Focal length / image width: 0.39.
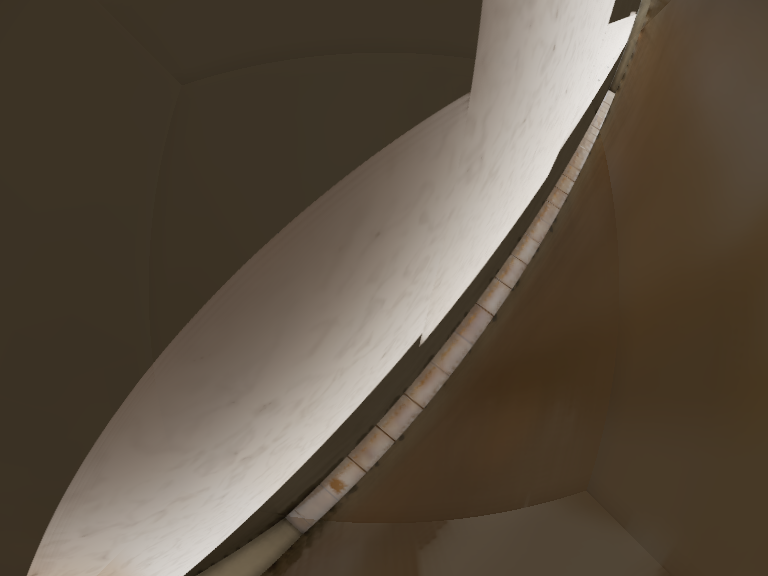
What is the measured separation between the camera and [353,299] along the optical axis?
0.645 ft

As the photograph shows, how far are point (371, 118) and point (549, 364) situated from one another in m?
0.148

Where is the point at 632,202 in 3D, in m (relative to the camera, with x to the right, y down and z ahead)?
(0.168, -0.058, 0.147)

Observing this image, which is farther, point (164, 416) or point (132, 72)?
point (164, 416)

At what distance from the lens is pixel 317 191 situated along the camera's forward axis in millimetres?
106

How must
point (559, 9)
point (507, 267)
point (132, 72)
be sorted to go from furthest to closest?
point (507, 267) → point (559, 9) → point (132, 72)

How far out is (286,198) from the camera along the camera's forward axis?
0.096 metres

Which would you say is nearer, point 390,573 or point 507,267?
point 390,573

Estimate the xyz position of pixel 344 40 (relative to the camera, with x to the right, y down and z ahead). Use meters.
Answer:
(-0.012, -0.074, 0.068)

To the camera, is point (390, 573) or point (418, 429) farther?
point (418, 429)

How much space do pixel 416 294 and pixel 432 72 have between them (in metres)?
0.244

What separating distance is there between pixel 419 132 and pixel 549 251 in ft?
2.070

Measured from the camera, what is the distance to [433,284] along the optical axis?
1.214 feet

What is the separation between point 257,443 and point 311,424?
4.30 inches

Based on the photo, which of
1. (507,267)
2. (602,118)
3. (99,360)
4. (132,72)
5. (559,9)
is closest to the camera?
(132,72)

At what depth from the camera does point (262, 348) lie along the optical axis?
14.0 cm

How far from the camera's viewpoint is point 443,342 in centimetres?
130.4

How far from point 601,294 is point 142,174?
18.8 cm

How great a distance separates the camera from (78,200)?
39mm

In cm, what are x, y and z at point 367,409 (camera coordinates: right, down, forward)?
(-3.7, 27.4, 63.8)

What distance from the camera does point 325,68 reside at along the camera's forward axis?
0.234 ft

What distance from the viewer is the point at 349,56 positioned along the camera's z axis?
0.074 m

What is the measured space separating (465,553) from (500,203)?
442 millimetres
